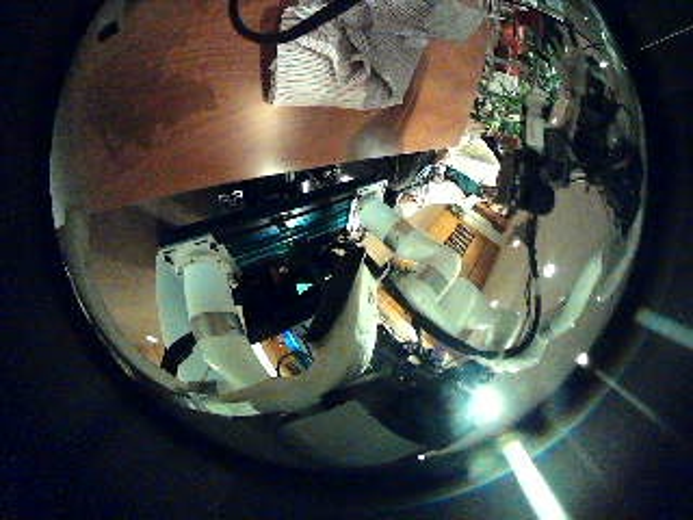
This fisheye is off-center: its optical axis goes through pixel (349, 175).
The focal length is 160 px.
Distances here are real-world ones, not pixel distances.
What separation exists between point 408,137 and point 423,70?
0.520 ft

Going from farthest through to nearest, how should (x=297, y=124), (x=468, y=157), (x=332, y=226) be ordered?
(x=468, y=157) → (x=332, y=226) → (x=297, y=124)

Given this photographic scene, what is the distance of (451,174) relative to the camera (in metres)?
1.069

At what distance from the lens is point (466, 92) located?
487 mm

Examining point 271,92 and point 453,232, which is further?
point 453,232

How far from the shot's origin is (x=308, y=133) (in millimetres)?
217

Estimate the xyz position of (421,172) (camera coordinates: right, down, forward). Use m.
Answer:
(0.430, -0.019, 0.928)

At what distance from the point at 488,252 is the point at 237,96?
6.953 m

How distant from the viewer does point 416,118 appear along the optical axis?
363mm

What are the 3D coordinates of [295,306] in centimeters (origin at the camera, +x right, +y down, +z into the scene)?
(-13.1, 32.1, 32.1)

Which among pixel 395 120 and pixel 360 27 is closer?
pixel 360 27

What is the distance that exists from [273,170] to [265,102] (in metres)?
0.089

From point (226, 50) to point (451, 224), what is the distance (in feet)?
21.790

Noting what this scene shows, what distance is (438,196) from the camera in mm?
1086

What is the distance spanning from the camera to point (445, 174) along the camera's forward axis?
108.9cm

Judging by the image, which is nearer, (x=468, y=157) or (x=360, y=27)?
(x=360, y=27)

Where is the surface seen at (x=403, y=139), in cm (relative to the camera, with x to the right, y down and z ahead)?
(12.9, -8.4, 37.0)

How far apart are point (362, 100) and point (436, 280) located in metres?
0.383

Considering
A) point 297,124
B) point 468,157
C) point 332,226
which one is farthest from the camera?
point 468,157

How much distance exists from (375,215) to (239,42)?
0.448 metres

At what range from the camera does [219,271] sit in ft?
0.764

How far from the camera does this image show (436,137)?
0.482 metres

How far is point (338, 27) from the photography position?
14.7 centimetres
